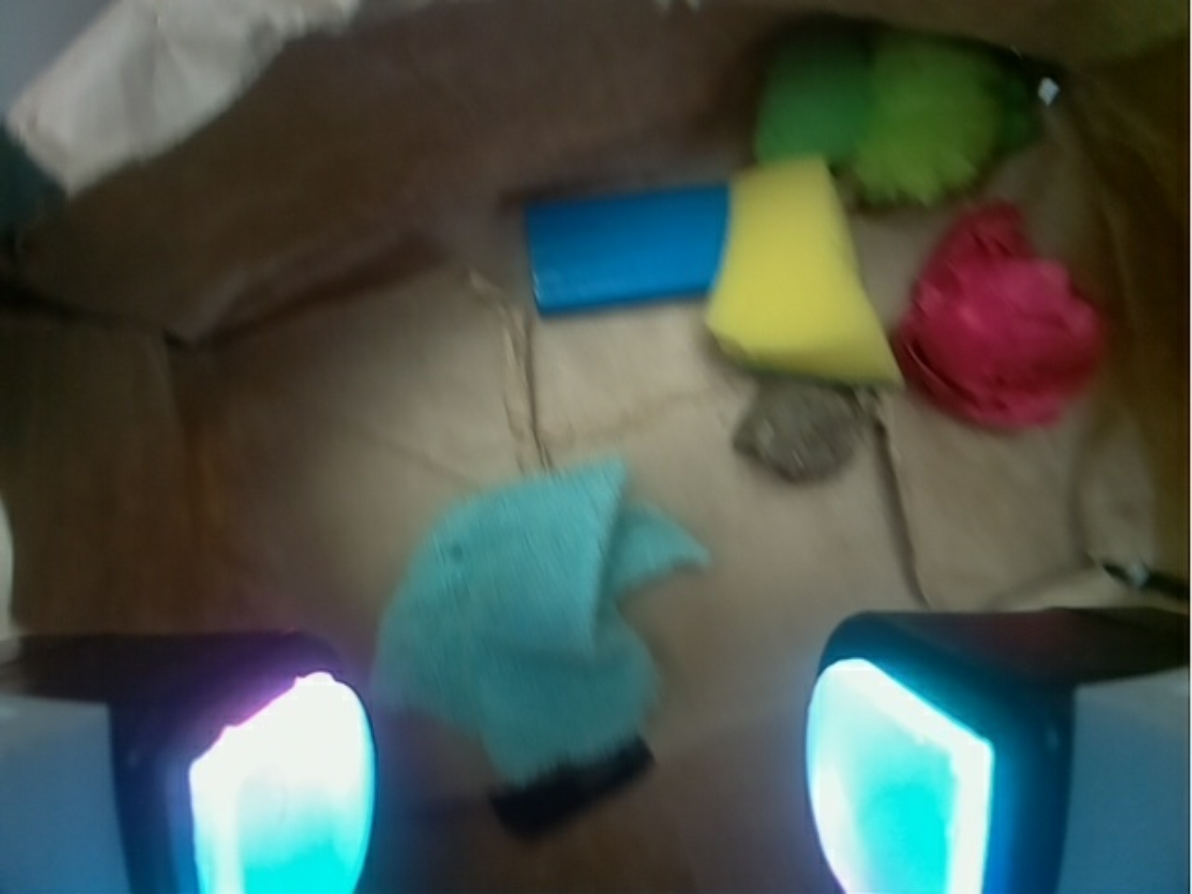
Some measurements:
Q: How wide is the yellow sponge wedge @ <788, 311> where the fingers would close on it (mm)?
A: 39 mm
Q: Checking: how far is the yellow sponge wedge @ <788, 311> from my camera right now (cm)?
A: The depth is 15.0 cm.
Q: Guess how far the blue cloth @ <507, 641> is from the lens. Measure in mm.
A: Around 155 mm.
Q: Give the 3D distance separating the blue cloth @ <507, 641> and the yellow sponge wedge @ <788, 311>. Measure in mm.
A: Roughly 108 mm in a straight line.
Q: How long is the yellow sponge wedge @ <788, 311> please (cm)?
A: It's about 5.8 cm long.
